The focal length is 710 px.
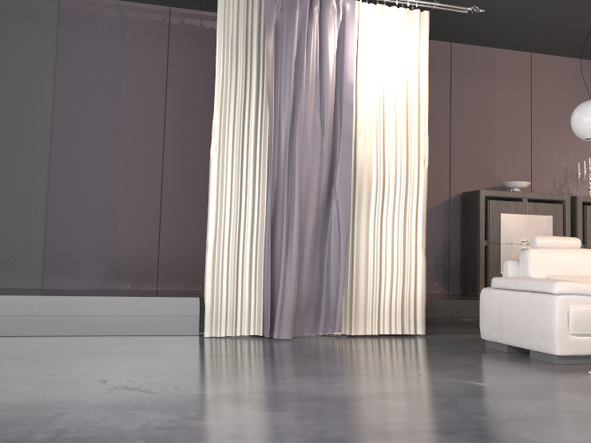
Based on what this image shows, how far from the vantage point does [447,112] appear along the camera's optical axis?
750 cm

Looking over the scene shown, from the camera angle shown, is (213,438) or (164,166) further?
(164,166)

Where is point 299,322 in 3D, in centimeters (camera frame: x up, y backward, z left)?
(-80, -564, -3)

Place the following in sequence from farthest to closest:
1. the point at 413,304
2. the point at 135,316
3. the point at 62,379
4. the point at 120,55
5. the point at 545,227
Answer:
the point at 545,227 > the point at 120,55 > the point at 413,304 > the point at 135,316 > the point at 62,379

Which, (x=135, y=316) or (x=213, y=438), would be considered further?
(x=135, y=316)

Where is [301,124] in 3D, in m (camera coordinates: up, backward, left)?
(0.77, -5.64, -0.05)

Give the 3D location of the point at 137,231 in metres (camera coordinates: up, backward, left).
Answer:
(-0.09, -6.56, 1.46)

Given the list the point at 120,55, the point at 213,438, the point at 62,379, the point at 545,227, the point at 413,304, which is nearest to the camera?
the point at 213,438

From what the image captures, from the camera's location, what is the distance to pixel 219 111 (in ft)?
18.5

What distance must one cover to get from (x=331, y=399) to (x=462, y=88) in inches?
203

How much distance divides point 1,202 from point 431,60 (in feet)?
14.7

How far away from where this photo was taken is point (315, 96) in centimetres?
572

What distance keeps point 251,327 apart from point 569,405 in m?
2.89

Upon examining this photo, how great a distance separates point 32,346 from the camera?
4741mm

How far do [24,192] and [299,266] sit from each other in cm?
261

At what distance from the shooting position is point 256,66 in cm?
573

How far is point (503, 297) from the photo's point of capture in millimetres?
5081

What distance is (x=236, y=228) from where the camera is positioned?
18.5ft

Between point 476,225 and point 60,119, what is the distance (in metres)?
4.15

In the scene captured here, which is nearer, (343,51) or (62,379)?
(62,379)

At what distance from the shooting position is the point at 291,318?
5.52 metres

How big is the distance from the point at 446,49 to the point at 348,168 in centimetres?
256

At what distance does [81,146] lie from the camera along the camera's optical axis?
21.2 feet
